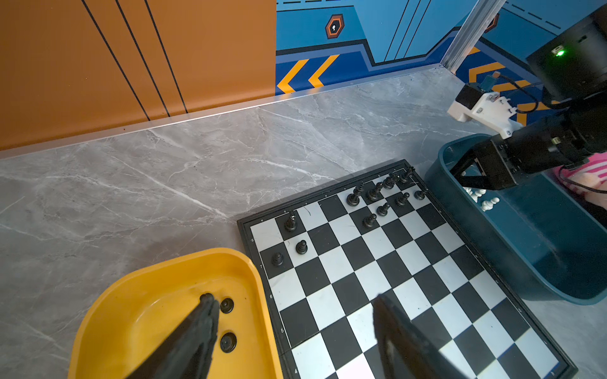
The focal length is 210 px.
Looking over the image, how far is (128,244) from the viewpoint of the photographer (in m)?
0.291

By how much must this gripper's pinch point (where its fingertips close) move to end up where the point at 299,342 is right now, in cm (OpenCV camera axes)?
(0.5, 11.1, 14.1)

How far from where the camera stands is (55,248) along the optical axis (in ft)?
0.916

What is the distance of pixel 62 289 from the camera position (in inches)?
10.11

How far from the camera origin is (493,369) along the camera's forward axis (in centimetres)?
24.2

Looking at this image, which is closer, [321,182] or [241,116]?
[321,182]

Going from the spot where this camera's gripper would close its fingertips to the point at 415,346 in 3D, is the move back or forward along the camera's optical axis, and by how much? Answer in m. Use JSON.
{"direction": "back", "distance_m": 0.030}

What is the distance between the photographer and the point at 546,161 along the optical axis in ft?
0.841

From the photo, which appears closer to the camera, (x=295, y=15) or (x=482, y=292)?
(x=482, y=292)

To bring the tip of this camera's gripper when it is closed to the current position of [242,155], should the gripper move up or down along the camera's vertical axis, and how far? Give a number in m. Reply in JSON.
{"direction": "up", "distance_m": 0.102}

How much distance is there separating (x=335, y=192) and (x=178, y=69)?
1.156 feet

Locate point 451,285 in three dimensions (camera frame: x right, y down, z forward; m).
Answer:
(0.208, 0.125, 0.284)

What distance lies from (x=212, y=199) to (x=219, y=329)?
170 mm

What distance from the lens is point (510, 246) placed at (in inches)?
10.79

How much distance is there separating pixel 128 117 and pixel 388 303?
0.522 metres

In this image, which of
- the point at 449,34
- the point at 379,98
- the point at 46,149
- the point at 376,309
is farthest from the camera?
the point at 449,34

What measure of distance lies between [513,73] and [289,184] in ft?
2.256

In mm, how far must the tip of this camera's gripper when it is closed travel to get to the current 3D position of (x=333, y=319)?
188

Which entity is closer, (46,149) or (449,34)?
(46,149)

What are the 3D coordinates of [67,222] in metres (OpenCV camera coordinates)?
(-0.320, 0.048, 0.298)

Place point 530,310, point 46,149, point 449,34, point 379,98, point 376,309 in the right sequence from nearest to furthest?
1. point 376,309
2. point 530,310
3. point 46,149
4. point 379,98
5. point 449,34

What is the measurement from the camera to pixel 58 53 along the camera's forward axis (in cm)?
30.8

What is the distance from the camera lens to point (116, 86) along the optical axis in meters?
0.371

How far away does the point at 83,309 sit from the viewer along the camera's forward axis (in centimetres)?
24.9

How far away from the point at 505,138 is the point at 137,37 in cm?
55.6

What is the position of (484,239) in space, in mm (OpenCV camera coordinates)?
(271, 72, 306)

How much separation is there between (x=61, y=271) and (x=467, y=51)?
101.4cm
